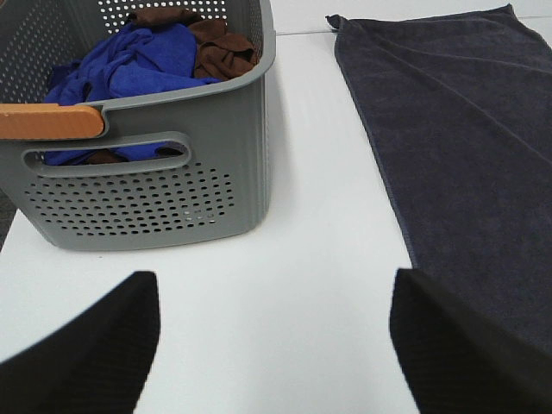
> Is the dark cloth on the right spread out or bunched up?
It is spread out mostly flat on the white surface.
> What's the depth to point <534, 193>? I need it in cm.
45.9 cm.
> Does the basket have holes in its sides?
Yes, lots of small ones.
> Which is the more distant of the basket at <172, 199> and the orange handle at <48, 120>?
The basket.
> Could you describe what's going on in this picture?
A grey plastic basket with small holes and an orange part on one side holds crumpled blue and brown cloths. It sits on a white surface, and a dark cloth is spread out to the right. Two dark gripper fingers reach in from the bottom edge.
> Please give distance of the basket at <172, 199> from the orange handle at <48, 120>. I need it in cm.
12.0 cm.
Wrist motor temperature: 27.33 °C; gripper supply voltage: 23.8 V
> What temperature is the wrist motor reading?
The wrist motor temperature is 27.33 °C.
